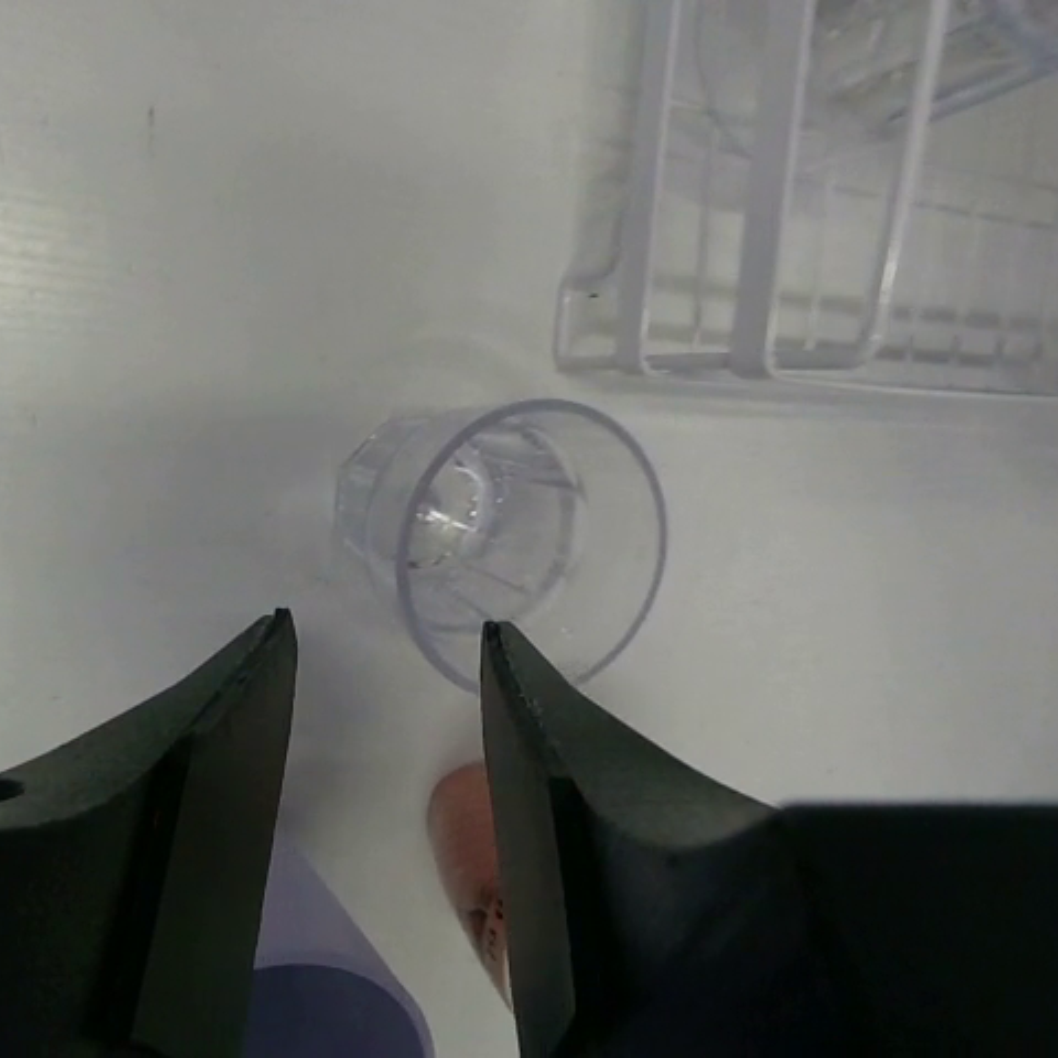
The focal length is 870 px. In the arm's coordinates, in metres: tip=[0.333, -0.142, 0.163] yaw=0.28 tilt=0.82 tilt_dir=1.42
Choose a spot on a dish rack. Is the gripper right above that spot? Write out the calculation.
Dish rack: at (944, 258)
Spot straight below the gripper: (219, 521)
Error right in the image ≈ 0.333 m
Error up in the image ≈ 0.107 m
Image right, in the arm's axes = (cos(yaw), sin(yaw)) = (cos(0.28), sin(0.28)) = (0.961, 0.276)
Image up, in the arm's axes = (-sin(yaw), cos(yaw)) = (-0.276, 0.961)
Move = error right × image right + error up × image up = 0.333 × (0.961, 0.276) + 0.107 × (-0.276, 0.961) = (0.290, 0.195) m
Goal = tip + move = (0.333, -0.142) + (0.290, 0.195) = (0.623, 0.053) m
Distance to move = √(0.290² + 0.195²) = 0.349 m
Lined up (within 0.02 m)? 0.349 ≥ 0.02, so no
